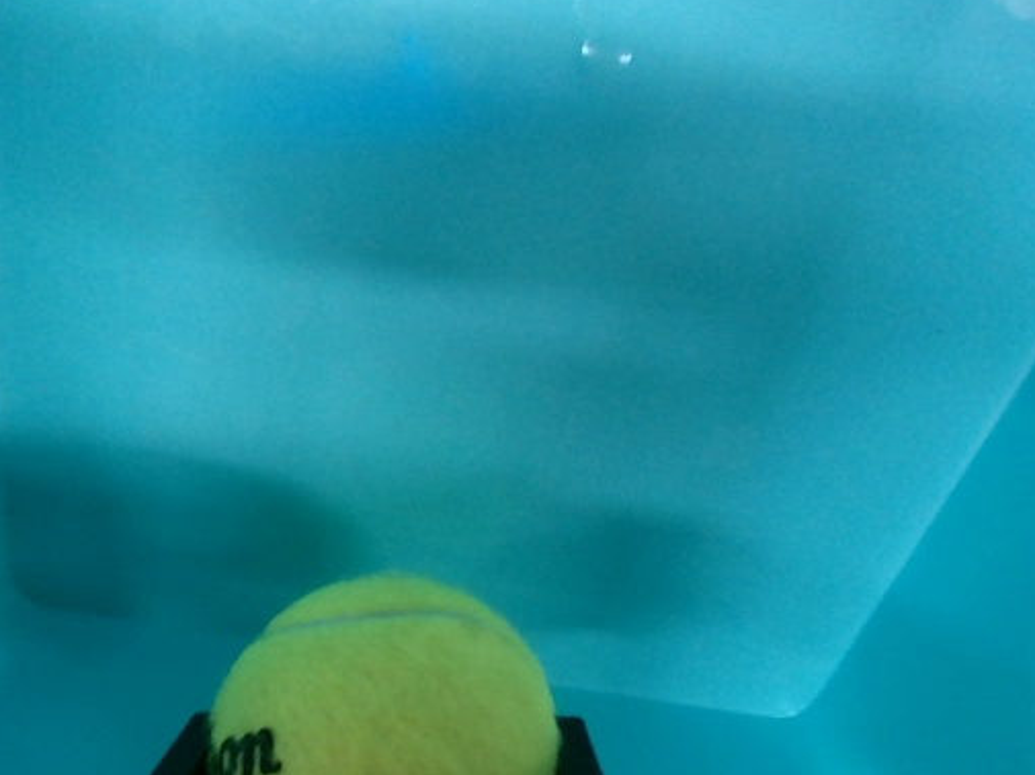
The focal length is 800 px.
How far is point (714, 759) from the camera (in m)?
0.214
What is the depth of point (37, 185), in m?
0.148
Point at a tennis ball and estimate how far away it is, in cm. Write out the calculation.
Position in the image: (384, 755)
Opposite edges: (210, 764), (556, 764)
Size in the image = 556 - 210 = 346 px
Physical size ≈ 5.8 cm
Distance = focal length · physical size / size in the image = 800 · 5.8 / 346 = 13.4 cm
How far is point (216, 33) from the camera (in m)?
0.136
